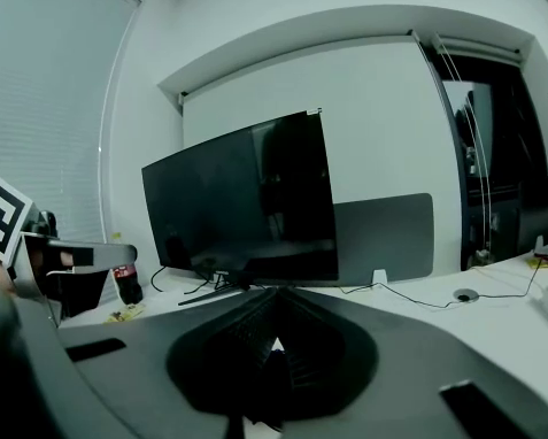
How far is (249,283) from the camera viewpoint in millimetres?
593

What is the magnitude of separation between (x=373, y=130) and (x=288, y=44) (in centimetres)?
59.1

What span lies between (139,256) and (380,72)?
4.400ft

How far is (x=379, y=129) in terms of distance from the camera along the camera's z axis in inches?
22.13

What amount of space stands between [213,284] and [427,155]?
0.970 m

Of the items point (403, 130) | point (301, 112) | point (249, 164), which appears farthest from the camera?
point (403, 130)

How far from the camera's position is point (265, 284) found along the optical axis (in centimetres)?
58.7

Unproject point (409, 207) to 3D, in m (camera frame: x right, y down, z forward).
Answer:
(0.349, -0.026, 0.379)

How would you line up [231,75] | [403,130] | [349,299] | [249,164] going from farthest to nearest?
1. [231,75]
2. [403,130]
3. [349,299]
4. [249,164]

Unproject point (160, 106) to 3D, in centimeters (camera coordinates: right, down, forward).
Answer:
(-67.3, -65.0, 79.6)

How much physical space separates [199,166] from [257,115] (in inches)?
18.28

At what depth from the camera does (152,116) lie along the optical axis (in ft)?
2.474

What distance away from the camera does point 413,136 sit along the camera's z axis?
52.0 centimetres

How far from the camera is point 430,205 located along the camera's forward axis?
0.359 meters

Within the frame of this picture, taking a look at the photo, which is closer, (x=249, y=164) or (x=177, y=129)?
(x=249, y=164)

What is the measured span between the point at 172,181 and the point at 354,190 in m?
0.641

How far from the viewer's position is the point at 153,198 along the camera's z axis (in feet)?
1.793

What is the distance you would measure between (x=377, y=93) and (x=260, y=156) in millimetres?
609

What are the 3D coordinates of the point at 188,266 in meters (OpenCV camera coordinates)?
(-0.276, 0.154, 0.531)

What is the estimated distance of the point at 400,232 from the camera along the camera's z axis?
1.302 ft

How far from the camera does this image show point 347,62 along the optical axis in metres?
0.556

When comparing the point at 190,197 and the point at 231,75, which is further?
the point at 231,75

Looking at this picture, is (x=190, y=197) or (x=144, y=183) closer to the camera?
(x=190, y=197)
